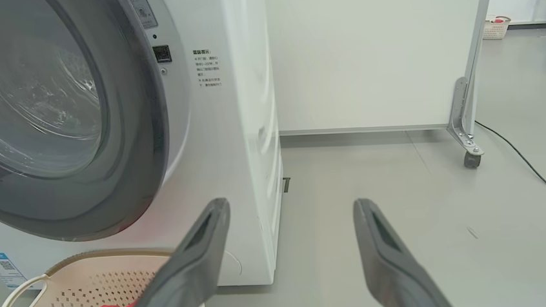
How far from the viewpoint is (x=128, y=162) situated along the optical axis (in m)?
0.392

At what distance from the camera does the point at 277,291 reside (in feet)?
1.907

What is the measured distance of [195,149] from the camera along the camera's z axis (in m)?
0.432

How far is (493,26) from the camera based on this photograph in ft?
7.780

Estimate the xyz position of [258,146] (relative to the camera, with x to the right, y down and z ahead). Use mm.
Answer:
(-24, -11, 511)

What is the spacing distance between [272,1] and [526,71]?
153.2 cm

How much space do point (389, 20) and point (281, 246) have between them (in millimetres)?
659

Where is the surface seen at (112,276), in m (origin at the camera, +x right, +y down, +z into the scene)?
(-0.281, 0.215, 0.540)

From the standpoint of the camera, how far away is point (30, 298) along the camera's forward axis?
2.018 ft

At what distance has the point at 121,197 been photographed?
0.417 meters

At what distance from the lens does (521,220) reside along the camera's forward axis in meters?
0.692

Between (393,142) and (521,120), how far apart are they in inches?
20.12

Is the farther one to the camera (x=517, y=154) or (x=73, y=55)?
(x=517, y=154)

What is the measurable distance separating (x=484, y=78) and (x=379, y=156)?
1.028 m

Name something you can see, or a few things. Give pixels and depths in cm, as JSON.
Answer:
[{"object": "white washing machine", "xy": [246, 109], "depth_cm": 42.2}, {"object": "wheeled white partition", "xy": [369, 38], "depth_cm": 89.9}, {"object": "smooth grey floor", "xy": [511, 218], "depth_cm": 70.3}]

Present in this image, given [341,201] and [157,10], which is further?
[341,201]

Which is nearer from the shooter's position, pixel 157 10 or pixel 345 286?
pixel 157 10

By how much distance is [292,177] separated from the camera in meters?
0.947
